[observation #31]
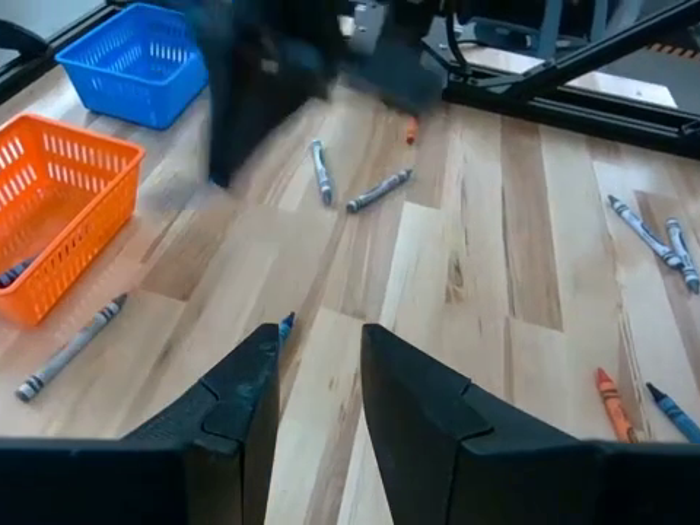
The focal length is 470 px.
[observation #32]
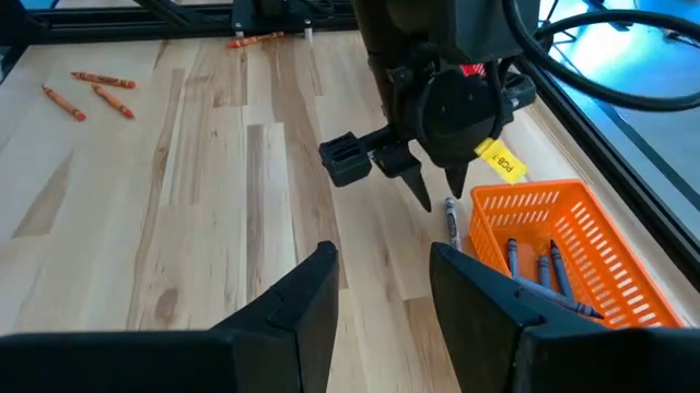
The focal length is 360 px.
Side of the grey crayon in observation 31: left.
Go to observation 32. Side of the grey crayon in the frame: right.
